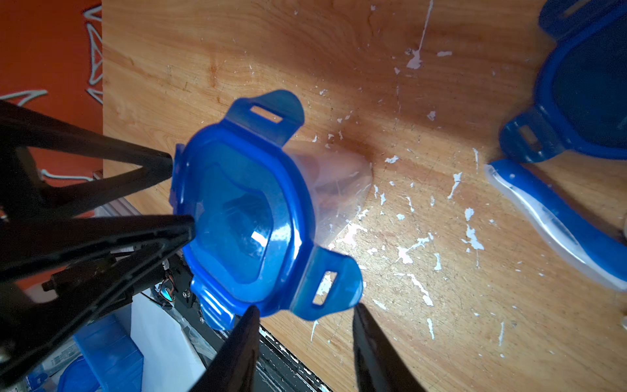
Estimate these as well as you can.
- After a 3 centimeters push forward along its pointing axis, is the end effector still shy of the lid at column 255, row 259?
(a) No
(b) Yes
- (a)
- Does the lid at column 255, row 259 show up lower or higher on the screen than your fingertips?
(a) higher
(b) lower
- (a)
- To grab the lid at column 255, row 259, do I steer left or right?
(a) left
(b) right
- (a)
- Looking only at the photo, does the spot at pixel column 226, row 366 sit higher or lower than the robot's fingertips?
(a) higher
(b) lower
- (b)
